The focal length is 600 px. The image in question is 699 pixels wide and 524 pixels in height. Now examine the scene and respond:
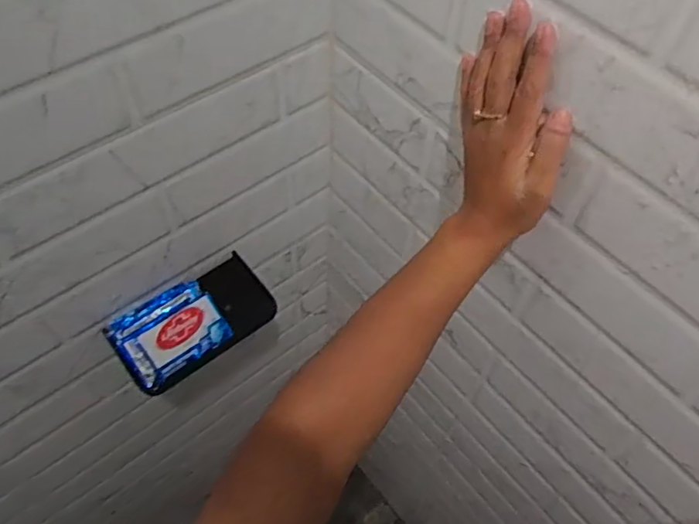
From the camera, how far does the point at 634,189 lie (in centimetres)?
39.8

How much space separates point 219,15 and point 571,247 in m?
0.34

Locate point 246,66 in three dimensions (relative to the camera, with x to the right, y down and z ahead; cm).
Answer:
(-9.4, -17.8, 54.4)

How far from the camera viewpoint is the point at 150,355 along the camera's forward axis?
63.1cm

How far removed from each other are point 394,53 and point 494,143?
14.9cm

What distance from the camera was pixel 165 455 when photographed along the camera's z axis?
0.95 metres

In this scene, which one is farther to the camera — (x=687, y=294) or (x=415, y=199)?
(x=415, y=199)

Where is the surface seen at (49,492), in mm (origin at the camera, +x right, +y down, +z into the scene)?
(-401, 309, 797)

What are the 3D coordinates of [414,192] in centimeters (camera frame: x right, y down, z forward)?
(6.7, -7.2, 61.6)

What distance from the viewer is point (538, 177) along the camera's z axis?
41.3 cm

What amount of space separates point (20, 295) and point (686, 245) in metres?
0.53

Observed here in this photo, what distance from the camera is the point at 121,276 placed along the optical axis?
606mm

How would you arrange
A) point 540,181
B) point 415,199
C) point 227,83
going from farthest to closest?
point 415,199, point 227,83, point 540,181

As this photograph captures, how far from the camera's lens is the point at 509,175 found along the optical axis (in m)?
0.43

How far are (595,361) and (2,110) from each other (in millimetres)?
510

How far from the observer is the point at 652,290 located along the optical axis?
1.419ft

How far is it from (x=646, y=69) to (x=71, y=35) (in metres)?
0.38

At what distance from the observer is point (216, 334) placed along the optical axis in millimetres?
661

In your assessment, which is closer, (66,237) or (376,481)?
(66,237)

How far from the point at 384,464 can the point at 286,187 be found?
32.25 inches

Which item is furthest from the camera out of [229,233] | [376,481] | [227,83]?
[376,481]

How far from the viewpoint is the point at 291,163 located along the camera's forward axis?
0.68 metres

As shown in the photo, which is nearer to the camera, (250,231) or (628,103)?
(628,103)
